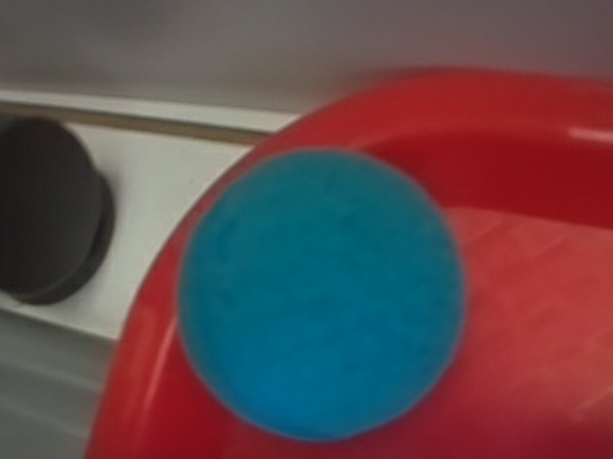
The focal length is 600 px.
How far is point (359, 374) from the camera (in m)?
0.085
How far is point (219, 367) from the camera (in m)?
0.085
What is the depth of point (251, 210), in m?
0.086
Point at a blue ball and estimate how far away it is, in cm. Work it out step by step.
Location: (324, 297)
Endpoints: (321, 152), (321, 441)
Size in pixels = 441 - 152 = 289 px
Physical size: about 4.3 cm
Distance = focal length * physical size / size in pixels = 600 * 4.3 / 289 = 8.9 cm
